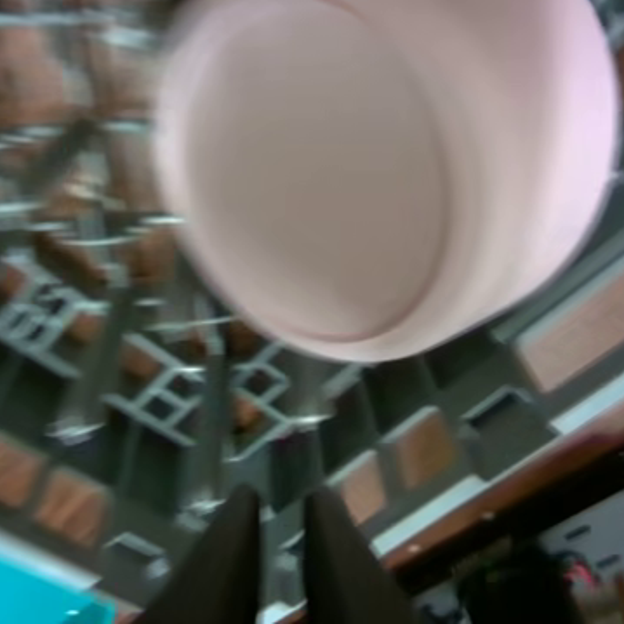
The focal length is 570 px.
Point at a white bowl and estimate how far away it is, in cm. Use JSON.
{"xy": [386, 138], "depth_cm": 11.4}
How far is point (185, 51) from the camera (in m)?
0.130
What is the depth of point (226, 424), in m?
0.229
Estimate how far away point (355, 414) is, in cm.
24.8
